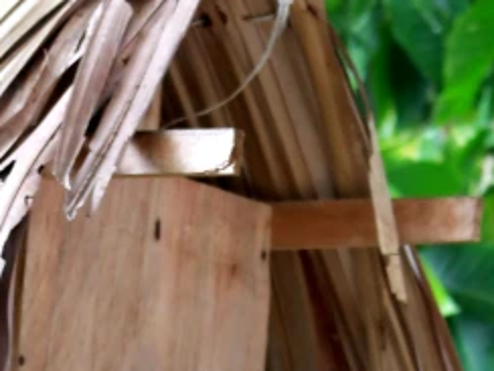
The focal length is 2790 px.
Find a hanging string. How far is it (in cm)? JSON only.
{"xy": [270, 45], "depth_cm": 174.6}
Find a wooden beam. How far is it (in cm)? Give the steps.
Location: (361, 221)
Edge pixels: (272, 226), (480, 219)
Apparent size = √((480 - 272)² + (226 - 219)²) = 208 px
Physical size ≈ 14.5 cm
Depth = focal length · physical size / apparent size = 2790 · 14.5 / 208 = 194.5 cm
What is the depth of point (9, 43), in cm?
176.1
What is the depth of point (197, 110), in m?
1.93
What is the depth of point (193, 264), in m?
1.88
